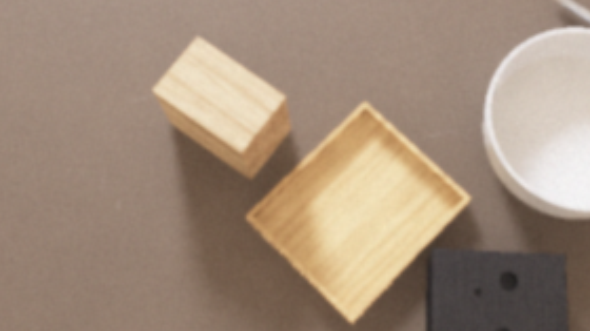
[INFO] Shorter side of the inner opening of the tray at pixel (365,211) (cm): 8.5
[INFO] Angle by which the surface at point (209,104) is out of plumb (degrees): 90
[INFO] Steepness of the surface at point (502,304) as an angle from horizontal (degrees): 0
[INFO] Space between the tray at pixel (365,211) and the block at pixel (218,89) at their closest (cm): 1.8
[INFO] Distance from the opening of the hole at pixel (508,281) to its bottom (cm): 0.8
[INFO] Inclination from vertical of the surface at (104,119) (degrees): 90
